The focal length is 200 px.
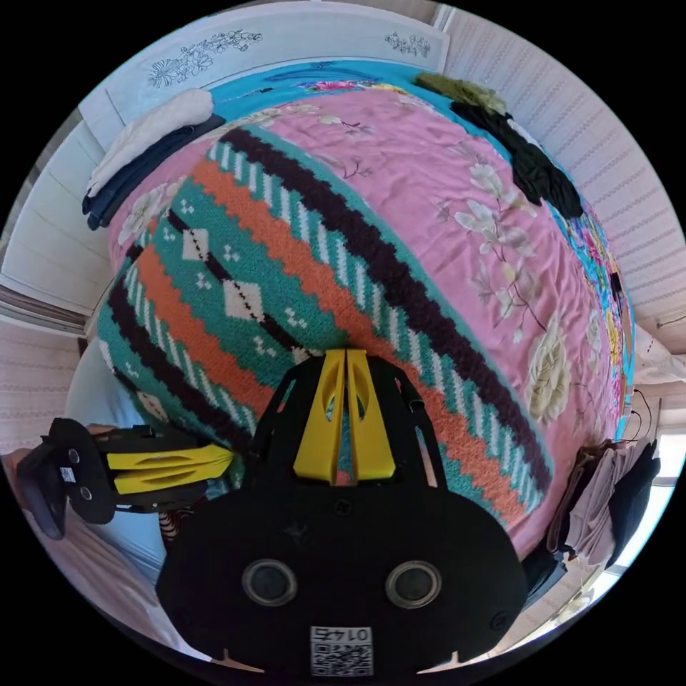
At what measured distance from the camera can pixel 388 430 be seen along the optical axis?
7.2cm

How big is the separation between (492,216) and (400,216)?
199mm

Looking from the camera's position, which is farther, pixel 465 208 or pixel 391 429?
pixel 465 208

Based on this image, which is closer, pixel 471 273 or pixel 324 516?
pixel 324 516

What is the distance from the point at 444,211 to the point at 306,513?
354mm

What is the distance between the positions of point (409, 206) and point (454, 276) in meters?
0.12

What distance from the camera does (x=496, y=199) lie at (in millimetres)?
250

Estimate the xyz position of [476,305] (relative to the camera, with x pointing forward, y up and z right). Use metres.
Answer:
(0.231, 0.061, 0.176)

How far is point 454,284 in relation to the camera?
0.748 ft

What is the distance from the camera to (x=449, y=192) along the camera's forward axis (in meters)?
0.24

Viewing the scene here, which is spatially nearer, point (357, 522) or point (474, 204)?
point (357, 522)

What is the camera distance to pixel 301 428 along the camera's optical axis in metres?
0.07

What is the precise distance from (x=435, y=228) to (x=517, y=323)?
0.19 metres

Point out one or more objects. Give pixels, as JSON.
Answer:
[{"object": "quilt", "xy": [458, 179]}]

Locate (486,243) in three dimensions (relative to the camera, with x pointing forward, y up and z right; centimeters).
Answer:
(24.1, 16.9, 22.2)

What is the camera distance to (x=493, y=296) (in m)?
0.23

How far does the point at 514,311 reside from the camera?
9.33 inches

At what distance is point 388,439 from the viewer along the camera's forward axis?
0.07 metres
